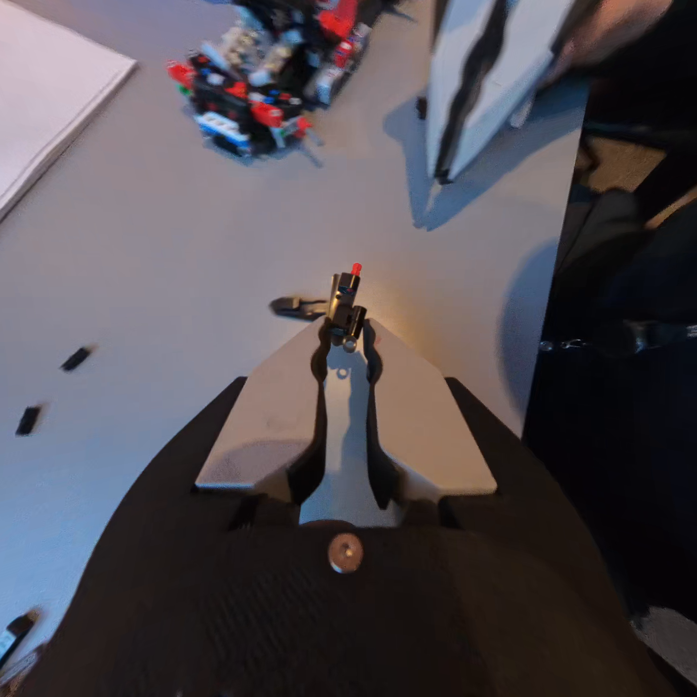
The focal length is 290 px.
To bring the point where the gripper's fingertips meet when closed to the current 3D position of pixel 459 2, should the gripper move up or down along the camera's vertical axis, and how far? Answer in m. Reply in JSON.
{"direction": "up", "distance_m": 0.172}

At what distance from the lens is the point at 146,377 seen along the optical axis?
0.180m

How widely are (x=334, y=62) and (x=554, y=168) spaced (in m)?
0.189

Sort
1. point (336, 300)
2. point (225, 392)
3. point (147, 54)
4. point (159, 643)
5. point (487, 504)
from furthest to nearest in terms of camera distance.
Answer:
point (147, 54) > point (336, 300) > point (225, 392) > point (487, 504) > point (159, 643)

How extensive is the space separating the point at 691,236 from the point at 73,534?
434 millimetres

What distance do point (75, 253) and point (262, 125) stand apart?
15.3cm

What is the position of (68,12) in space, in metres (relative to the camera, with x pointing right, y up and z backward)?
(-0.226, 0.271, -0.236)

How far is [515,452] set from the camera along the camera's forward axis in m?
0.071

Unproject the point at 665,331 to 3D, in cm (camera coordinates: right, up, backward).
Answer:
(20.7, 1.1, -19.1)

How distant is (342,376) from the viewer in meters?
0.186

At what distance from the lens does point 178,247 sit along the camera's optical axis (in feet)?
0.654

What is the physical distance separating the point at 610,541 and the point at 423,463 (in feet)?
0.936

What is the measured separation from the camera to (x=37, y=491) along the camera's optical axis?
164 millimetres

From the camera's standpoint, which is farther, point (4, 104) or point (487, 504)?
point (4, 104)

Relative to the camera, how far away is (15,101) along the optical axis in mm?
213

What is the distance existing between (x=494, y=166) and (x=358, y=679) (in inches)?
11.22

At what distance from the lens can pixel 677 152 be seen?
0.288 meters

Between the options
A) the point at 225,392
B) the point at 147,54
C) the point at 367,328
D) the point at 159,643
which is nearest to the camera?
the point at 159,643

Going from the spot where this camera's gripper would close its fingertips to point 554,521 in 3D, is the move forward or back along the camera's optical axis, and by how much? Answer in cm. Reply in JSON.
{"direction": "back", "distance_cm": 9.4}

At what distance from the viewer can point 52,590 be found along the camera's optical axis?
15.5 centimetres

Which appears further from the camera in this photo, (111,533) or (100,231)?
(100,231)

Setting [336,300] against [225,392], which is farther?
[336,300]

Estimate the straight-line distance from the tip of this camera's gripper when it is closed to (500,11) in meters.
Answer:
0.188

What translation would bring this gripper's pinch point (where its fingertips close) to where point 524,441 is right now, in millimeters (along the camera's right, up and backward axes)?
(168, -104, -126)

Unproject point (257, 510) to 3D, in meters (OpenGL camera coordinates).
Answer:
(-0.018, -0.033, -0.059)

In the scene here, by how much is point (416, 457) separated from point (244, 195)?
0.215 metres

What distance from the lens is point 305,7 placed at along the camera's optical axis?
0.595ft
